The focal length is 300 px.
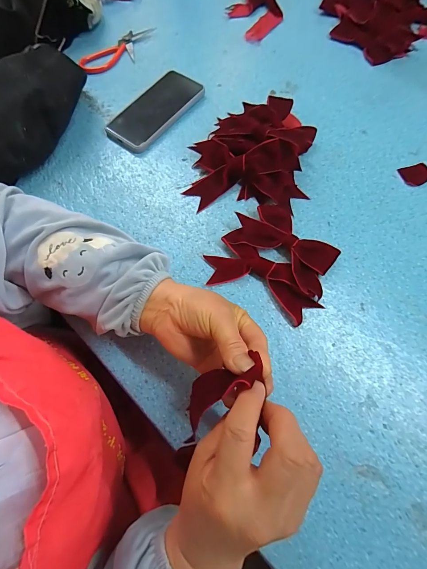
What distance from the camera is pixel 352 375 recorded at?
328 millimetres

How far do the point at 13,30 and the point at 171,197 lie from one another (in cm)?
39.7

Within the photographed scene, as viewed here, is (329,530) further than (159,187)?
No

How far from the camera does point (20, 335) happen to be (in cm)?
25.3

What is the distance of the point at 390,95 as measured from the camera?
479 millimetres

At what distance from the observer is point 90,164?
43.0 centimetres

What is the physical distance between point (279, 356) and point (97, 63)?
0.572m

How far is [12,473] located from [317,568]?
0.877 ft

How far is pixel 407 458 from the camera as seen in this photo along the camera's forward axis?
301 mm

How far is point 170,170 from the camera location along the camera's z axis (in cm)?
42.6

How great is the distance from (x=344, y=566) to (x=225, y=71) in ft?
2.171

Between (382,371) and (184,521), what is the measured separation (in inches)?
9.72

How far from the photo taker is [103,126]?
45.7 cm

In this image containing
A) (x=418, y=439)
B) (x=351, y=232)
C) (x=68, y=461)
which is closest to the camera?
(x=68, y=461)

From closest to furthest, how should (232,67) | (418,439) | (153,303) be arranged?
(153,303)
(418,439)
(232,67)

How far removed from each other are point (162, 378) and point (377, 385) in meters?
0.230

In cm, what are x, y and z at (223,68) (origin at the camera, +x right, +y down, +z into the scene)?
(1.6, -37.3, 50.2)

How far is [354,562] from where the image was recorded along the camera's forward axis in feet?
0.892

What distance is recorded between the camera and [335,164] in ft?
1.416

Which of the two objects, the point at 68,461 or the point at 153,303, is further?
the point at 153,303

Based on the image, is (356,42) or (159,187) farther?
(356,42)

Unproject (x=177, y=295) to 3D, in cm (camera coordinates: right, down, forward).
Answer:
(-3.3, 1.0, 26.8)

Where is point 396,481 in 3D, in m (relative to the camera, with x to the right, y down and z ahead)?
(0.174, 0.188, 0.295)
